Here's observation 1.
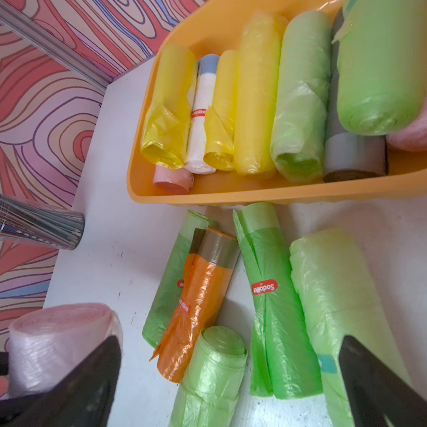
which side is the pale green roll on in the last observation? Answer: Right
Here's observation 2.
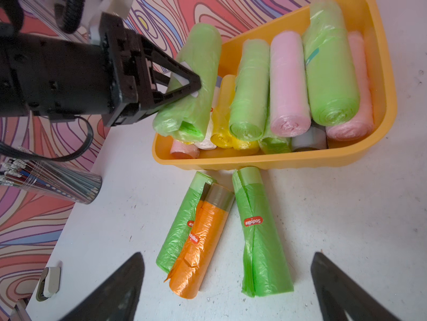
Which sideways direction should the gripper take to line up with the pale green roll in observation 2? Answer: Right
